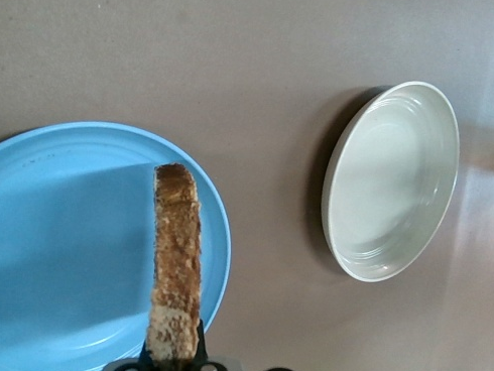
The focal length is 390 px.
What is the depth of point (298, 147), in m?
0.333
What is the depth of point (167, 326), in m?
0.126
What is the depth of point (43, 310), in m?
0.242
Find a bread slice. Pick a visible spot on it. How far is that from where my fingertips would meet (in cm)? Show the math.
Where the fingertips would meet: pixel (178, 342), depth ≈ 16.4 cm
Bread slice: pixel (171, 337), depth ≈ 12.4 cm
Forward = object depth - fingertip depth = 12.4 - 16.4 = -4.0 cm
Right of the fingertips ≈ 0.0 cm
Down from the fingertips ≈ -1.7 cm
Total distance = √(forward² + right² + down²) = √((-4.0)² + 0.0² + (-1.7)²) = 4.3 cm
